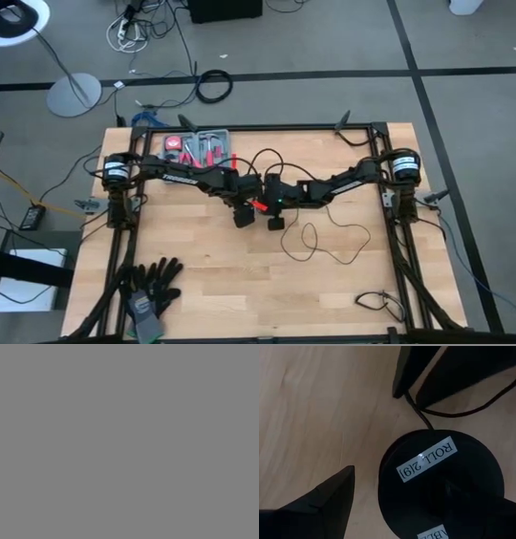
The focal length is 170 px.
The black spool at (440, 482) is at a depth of 0.092 m.
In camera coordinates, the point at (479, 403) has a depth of 0.124 m.
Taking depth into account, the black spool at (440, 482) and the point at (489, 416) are 0.068 m apart.
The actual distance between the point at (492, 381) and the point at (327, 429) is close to 0.120 m.
